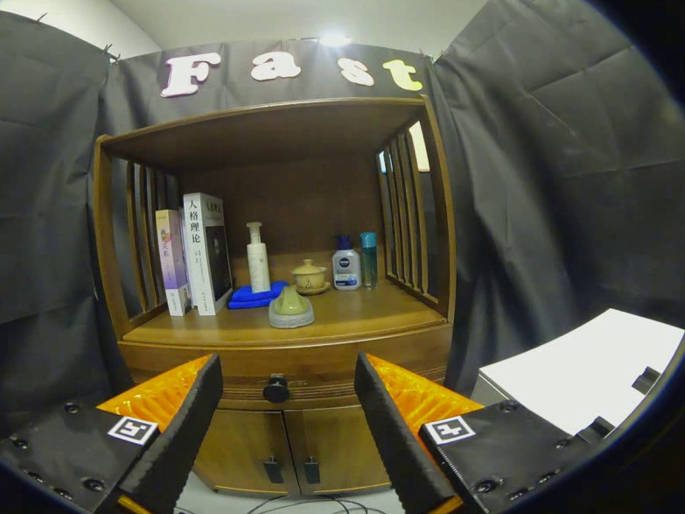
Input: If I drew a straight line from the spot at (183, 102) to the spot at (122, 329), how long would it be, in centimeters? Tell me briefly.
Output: About 117.6 centimetres, straight-line.
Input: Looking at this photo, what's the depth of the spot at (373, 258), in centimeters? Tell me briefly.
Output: 63.8 centimetres, roughly.
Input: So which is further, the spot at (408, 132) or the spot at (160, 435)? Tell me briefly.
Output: The spot at (408, 132) lies farther out.
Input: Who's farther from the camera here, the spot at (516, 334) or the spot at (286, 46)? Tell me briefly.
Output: The spot at (286, 46) is further away.
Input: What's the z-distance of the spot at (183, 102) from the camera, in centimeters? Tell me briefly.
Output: 96.4 centimetres or so.
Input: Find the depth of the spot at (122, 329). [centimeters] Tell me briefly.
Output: I'd estimate 36.2 centimetres.
